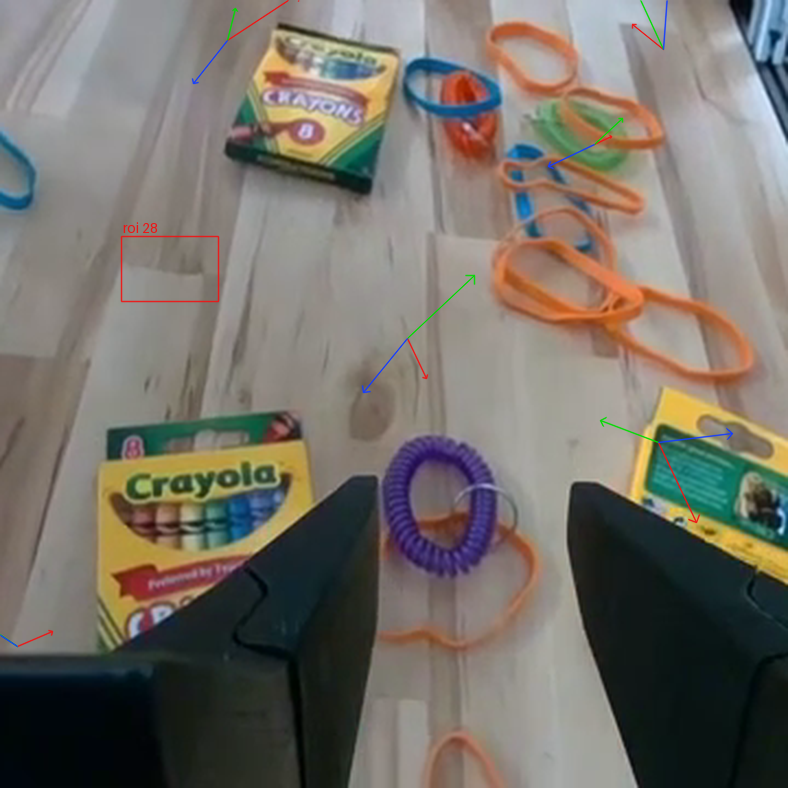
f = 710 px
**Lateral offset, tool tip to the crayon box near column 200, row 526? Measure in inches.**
left 3

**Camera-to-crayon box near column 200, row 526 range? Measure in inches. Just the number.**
9

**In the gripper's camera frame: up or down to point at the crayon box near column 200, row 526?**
down

